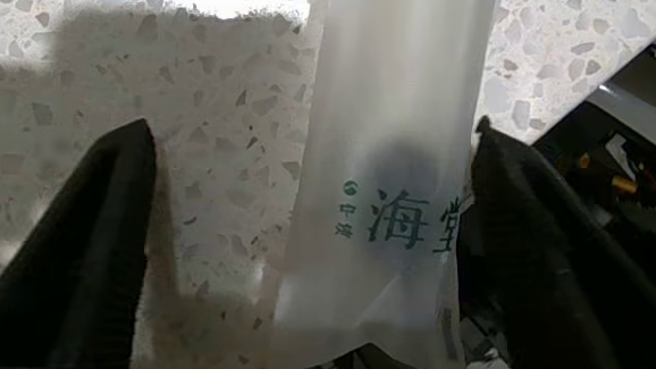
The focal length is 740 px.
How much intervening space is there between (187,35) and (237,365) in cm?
6.2

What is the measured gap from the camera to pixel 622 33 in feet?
0.48

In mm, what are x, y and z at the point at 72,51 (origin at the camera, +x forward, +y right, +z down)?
(127, -45, -23)

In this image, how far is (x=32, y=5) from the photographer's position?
0.12 metres

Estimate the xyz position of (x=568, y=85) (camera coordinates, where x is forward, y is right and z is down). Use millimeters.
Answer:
(145, 45, -19)

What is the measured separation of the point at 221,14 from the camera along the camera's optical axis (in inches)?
5.16

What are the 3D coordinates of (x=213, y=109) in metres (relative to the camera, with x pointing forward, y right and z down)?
(0.133, -0.021, -0.014)

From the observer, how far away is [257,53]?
0.13 metres

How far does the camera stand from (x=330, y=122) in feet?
0.41

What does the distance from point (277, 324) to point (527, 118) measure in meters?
0.06

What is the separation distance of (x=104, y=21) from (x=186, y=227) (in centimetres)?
4.0

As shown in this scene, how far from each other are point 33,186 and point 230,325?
4.4 centimetres

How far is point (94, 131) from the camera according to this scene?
0.13 metres

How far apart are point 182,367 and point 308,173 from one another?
0.148 ft

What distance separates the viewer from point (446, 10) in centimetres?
12.2

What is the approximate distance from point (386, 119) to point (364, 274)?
25 mm

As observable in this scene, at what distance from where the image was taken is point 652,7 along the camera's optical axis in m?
0.15

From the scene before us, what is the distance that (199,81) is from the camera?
0.13 m
